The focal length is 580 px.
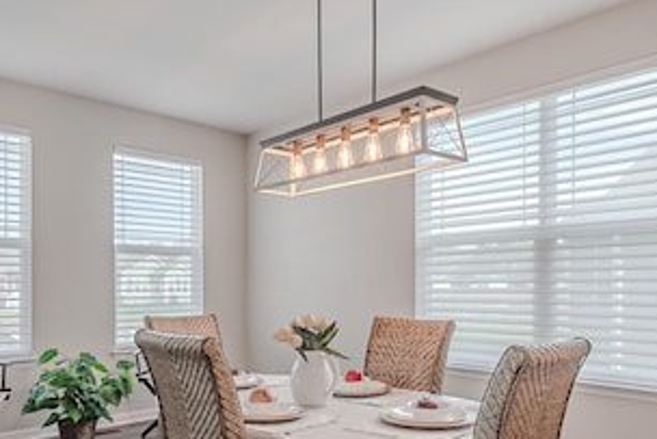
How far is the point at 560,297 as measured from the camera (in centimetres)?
352

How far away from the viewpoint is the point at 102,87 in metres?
4.36

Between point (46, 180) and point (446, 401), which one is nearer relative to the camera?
point (446, 401)

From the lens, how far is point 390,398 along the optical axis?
7.83 feet

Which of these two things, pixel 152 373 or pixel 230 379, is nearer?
pixel 230 379

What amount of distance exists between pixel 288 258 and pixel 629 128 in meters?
2.77

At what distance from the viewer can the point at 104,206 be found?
4559 millimetres

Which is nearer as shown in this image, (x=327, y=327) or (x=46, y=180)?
(x=327, y=327)

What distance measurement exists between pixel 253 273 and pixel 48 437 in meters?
2.27

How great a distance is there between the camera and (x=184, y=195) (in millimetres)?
5173

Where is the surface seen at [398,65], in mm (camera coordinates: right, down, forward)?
(453, -1018, 4211)

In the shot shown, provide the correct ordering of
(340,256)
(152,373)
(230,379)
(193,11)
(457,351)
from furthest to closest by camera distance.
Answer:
(340,256), (457,351), (193,11), (152,373), (230,379)

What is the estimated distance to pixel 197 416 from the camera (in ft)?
5.62

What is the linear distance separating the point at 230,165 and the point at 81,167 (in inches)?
58.0

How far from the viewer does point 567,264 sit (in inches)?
138

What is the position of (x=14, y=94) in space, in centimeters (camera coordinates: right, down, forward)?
(-230, -89, 418)

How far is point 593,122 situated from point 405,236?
1.37 metres

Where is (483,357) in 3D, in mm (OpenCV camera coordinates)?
(977, 909, 3794)

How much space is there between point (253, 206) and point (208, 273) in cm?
79

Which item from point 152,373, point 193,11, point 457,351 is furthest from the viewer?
point 457,351

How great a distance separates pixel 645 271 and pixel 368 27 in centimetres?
203

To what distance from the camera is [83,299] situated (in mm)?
4354

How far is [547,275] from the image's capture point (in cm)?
358
